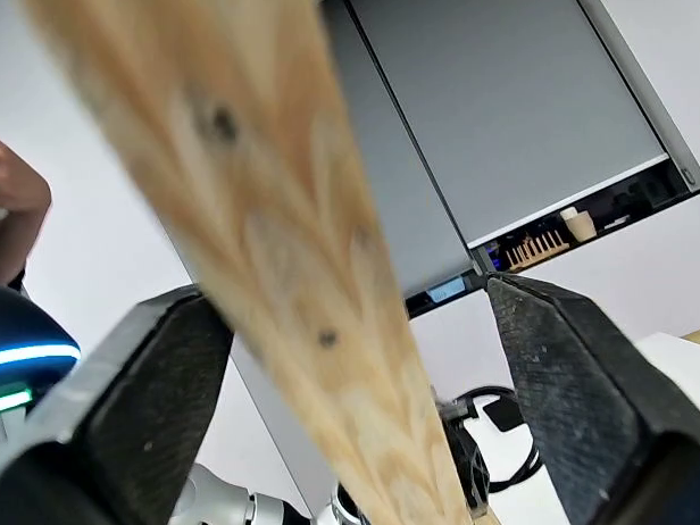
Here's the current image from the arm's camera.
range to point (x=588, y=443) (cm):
6
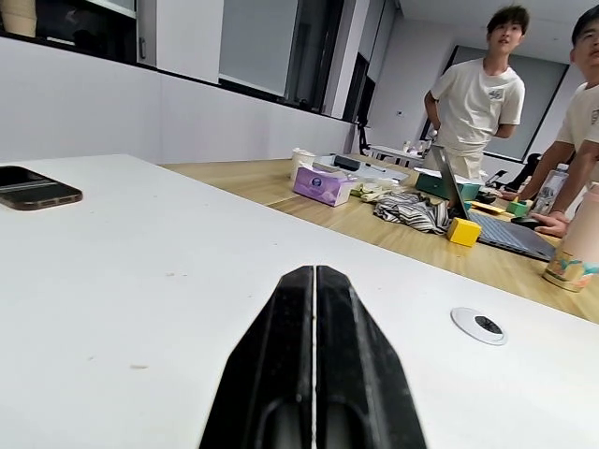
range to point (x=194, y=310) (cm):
24
